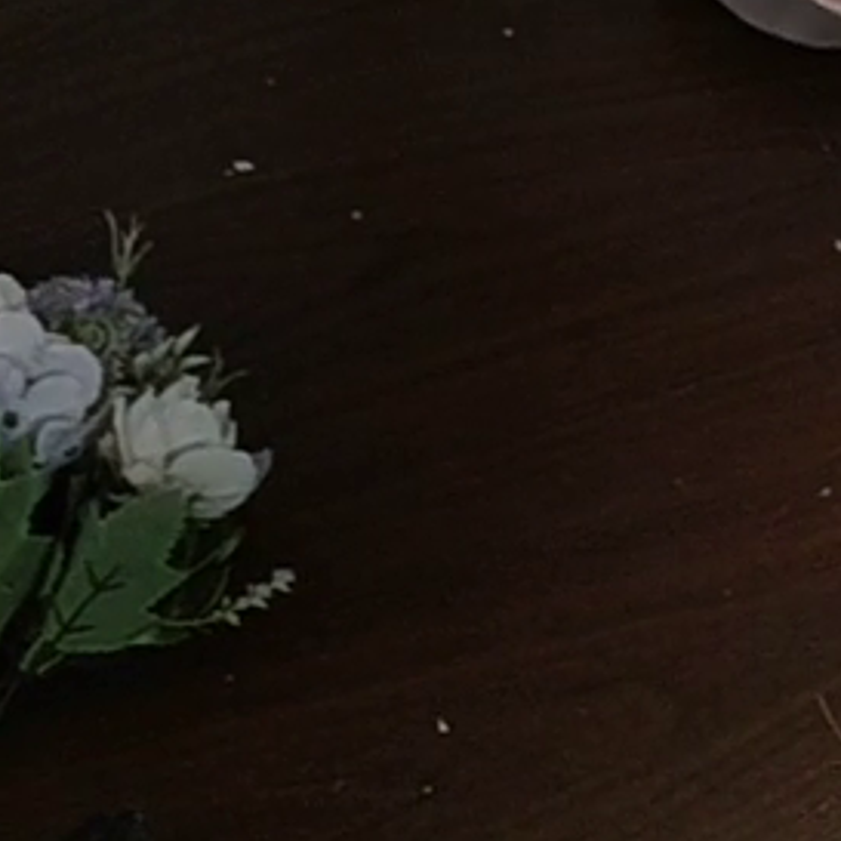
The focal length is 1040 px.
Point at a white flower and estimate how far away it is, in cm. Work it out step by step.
Location: (170, 438)
Edges: (150, 393), (217, 515)
Span in the image = √((217 − 150)² + (515 − 393)²) = 139 px
Real span ≈ 3.9 cm
Distance from the camera = focal length × real span / span in the image = 1040 × 3.9 / 139 = 29.2 cm
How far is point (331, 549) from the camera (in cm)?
33.9
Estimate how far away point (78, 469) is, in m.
0.277
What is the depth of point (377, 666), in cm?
32.2
